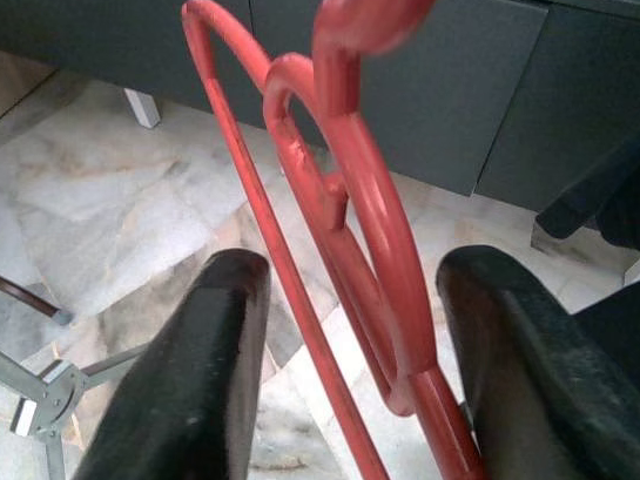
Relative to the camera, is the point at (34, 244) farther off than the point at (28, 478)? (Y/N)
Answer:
Y
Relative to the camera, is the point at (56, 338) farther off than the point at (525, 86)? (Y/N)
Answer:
Y
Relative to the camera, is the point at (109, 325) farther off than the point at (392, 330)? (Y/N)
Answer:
Y
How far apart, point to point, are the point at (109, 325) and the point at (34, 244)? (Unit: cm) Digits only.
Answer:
26.1
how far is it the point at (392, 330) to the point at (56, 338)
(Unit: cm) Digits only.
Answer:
91.7
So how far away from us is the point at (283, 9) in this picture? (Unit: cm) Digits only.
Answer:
61.7
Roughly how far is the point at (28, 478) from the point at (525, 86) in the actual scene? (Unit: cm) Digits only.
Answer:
88.6
